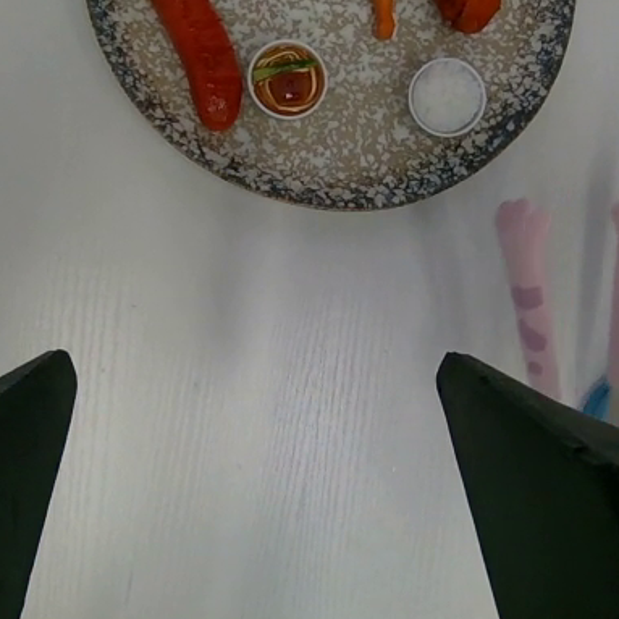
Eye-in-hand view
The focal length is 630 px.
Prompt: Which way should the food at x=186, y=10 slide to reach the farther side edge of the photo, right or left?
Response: right

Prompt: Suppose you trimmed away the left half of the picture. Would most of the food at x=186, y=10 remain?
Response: no

